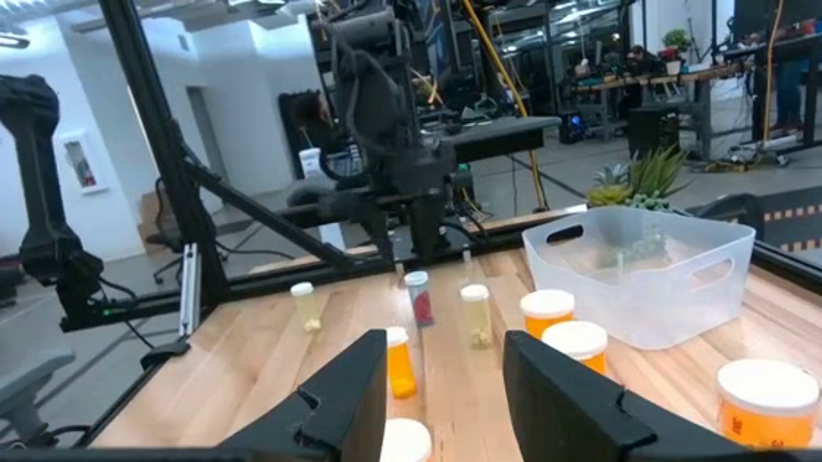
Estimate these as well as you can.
How far are the tips of the gripper jaws from the white cap located at (766, 386)? Give it in millimetres.

243

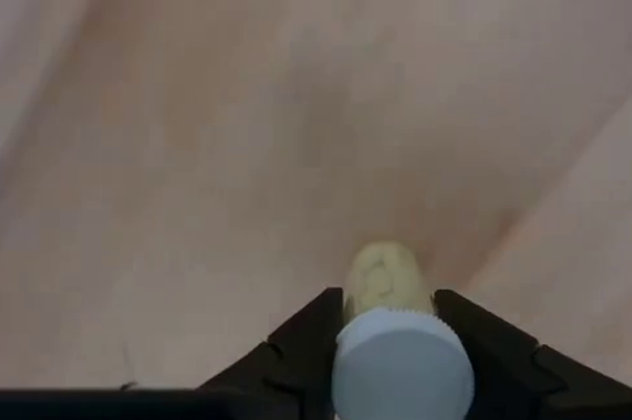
How far are the tips of the gripper jaws from the white cap? Give it in millimetres.

30

